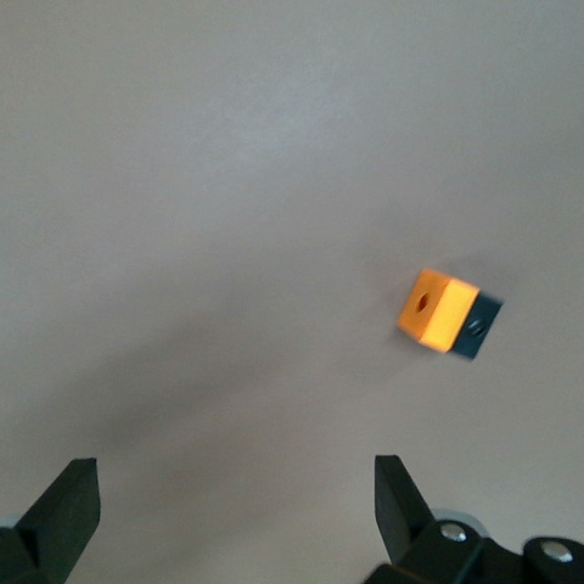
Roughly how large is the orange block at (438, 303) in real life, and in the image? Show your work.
True size ≈ 7.4 cm
Edge pixels: (420, 342), (452, 277)
Size in the image = sqrt((452 - 420)^2 + (342 - 277)^2) = 72 px
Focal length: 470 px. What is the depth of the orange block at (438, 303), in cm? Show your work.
Distance = focal length * true size / size in the image = 470 * 7.4 / 72 = 48.3 cm
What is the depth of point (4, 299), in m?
0.518
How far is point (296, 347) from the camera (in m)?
0.556
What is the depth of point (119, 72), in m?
0.478
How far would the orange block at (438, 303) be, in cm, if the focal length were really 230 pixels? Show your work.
Distance = focal length * true size / size in the image = 230 * 7.4 / 72 = 23.6 cm
